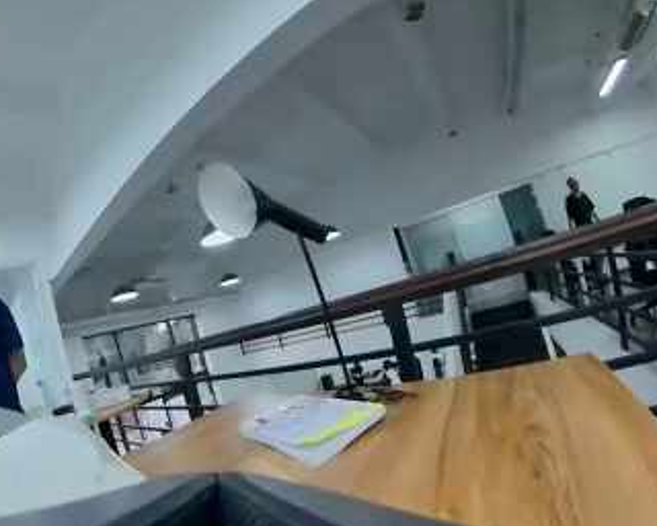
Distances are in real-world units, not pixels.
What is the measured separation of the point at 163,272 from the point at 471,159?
6550 mm

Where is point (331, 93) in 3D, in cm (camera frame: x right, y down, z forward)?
(14.5, -232.5, 426.6)

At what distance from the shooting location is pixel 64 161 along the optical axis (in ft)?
7.420

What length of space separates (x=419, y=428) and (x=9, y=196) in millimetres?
4187

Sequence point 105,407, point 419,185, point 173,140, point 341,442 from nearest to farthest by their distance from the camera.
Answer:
point 341,442, point 105,407, point 173,140, point 419,185

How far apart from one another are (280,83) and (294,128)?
3.250ft

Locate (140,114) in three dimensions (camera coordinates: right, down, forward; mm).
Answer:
(-1105, -1011, 1676)

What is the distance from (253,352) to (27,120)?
6.533 meters

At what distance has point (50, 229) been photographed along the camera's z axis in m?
2.532

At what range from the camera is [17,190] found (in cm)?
239.2

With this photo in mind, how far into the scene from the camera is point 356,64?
12.763 feet

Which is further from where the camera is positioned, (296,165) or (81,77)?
(296,165)

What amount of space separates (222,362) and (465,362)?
5195 millimetres

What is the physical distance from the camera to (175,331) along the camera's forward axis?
20.168ft

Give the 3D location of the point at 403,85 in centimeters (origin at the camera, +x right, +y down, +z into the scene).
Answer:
(119.2, -255.8, 454.1)

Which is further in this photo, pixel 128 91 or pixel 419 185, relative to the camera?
pixel 419 185

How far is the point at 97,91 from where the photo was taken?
1929 mm

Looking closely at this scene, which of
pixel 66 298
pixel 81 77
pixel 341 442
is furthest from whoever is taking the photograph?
pixel 66 298

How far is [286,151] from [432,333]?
4.374m

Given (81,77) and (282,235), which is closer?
(81,77)

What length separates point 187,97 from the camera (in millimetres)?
1450

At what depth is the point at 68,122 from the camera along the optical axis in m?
2.164

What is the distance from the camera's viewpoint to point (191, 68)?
1.450 metres
